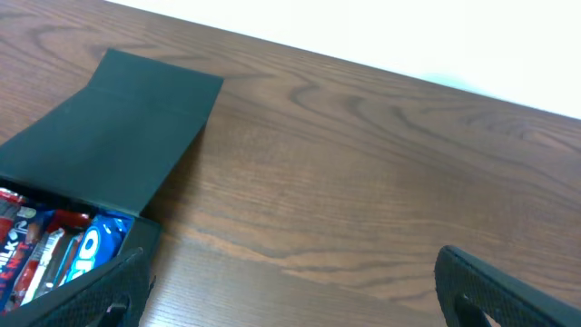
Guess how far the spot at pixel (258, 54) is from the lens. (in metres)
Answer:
0.495 m.
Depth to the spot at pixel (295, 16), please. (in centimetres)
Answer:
46.2 cm.
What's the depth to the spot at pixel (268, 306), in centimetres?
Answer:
37.2 cm.
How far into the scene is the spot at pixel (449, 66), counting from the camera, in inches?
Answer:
18.6 in.
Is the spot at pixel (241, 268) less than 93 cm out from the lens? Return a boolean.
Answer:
True
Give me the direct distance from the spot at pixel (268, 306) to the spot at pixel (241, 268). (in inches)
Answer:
2.3 in.
